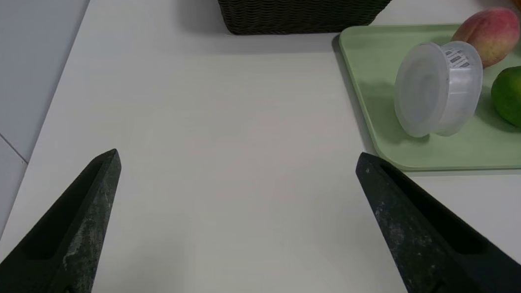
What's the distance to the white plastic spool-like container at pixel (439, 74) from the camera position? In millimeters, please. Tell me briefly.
The depth of the white plastic spool-like container at pixel (439, 74) is 326 mm.
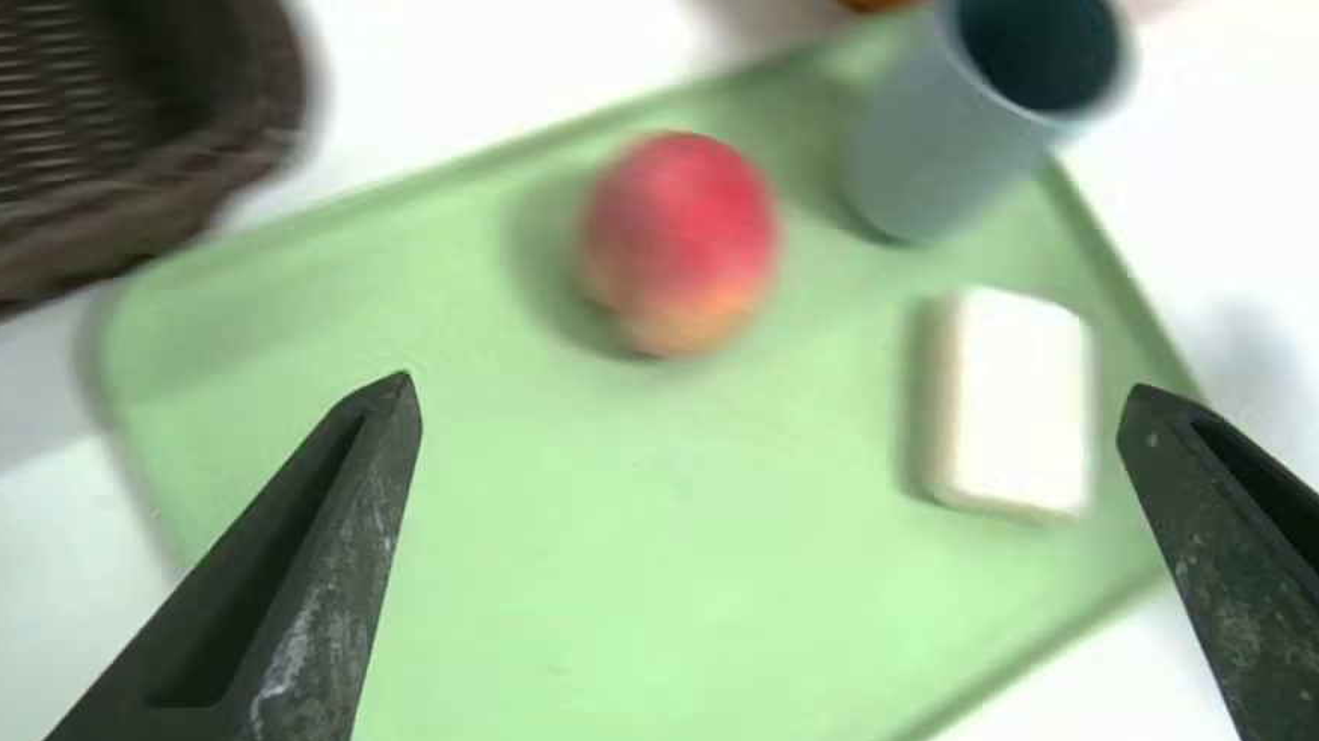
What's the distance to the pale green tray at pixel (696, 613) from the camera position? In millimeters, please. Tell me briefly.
The depth of the pale green tray at pixel (696, 613) is 348 mm.
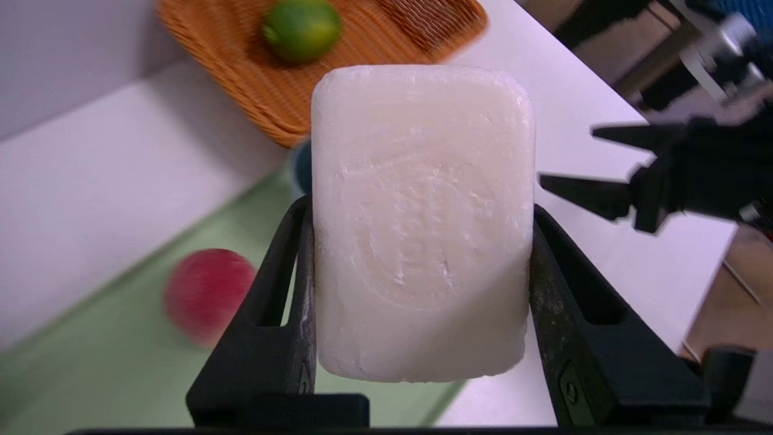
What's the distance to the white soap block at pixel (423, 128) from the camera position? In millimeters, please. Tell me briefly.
The depth of the white soap block at pixel (423, 128) is 105 mm.
